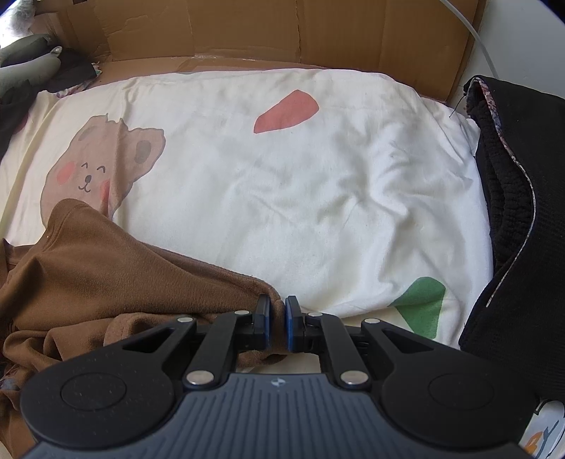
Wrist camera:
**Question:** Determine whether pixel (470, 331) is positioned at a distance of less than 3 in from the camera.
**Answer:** no

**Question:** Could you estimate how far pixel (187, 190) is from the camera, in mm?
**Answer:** 227 mm

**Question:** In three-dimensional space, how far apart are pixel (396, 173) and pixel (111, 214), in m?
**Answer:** 0.273 m

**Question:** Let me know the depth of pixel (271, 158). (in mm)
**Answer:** 236 mm

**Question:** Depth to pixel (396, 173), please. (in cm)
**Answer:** 21.8 cm

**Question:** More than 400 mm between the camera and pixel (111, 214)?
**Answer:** no

